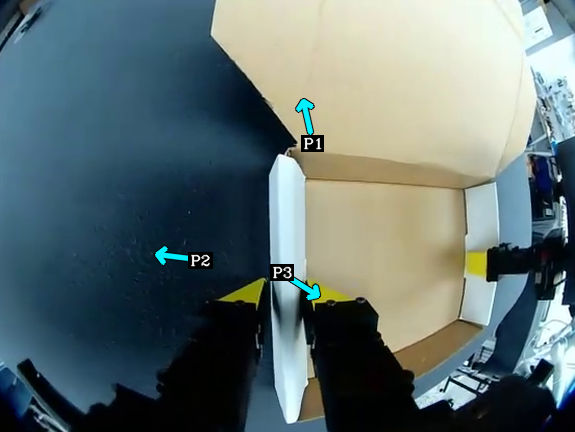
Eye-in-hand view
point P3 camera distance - 0.09 m.
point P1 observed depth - 0.08 m.
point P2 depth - 0.10 m.
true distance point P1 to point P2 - 0.10 m.
